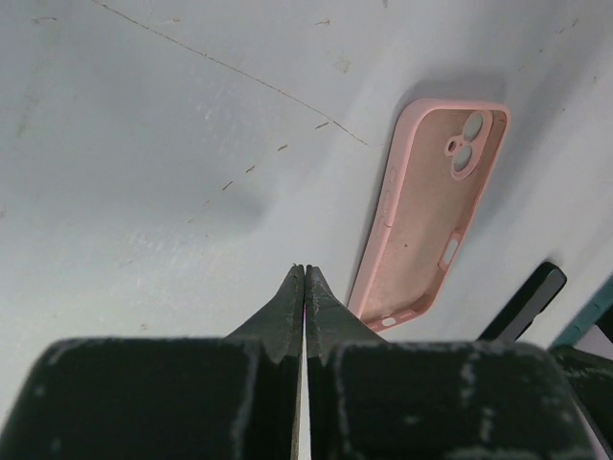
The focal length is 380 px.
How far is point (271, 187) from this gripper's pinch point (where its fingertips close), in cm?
4.0

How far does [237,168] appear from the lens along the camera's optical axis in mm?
144

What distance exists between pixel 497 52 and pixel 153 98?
166 millimetres

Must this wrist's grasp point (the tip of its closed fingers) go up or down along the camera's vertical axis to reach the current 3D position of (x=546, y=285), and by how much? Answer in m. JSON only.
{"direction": "down", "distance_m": 0.037}

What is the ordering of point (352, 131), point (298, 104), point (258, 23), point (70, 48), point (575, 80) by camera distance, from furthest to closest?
point (575, 80)
point (352, 131)
point (298, 104)
point (258, 23)
point (70, 48)

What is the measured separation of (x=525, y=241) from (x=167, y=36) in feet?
1.08

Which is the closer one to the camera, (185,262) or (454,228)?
(185,262)

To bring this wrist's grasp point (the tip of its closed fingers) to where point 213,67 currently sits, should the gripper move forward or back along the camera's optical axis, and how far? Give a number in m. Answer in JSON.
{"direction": "back", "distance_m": 0.030}

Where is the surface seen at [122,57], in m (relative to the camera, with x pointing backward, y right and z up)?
(-0.106, -0.054, 0.050)

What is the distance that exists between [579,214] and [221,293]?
0.37 metres

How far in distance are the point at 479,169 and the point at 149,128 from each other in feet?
0.61

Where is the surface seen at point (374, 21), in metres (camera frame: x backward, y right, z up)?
(-0.141, 0.024, 0.080)

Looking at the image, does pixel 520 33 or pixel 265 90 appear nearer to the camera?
pixel 265 90

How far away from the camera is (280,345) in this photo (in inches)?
2.98

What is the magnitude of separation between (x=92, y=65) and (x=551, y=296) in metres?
0.48

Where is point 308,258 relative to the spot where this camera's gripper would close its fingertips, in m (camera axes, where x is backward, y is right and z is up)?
(-0.043, 0.001, 0.005)

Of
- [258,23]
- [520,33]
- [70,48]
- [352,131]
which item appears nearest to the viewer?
[70,48]

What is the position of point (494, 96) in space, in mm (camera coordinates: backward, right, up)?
(-203, 101, 75)

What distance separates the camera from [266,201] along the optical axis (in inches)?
6.28

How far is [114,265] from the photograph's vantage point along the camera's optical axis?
0.14 metres

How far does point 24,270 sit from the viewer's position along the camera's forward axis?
122 mm

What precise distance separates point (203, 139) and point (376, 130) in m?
0.08

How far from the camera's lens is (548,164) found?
0.909ft

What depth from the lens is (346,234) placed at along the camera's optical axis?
0.20 m

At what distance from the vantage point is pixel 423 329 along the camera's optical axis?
0.32m

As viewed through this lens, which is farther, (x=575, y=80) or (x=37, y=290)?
(x=575, y=80)

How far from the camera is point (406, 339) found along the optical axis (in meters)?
0.31
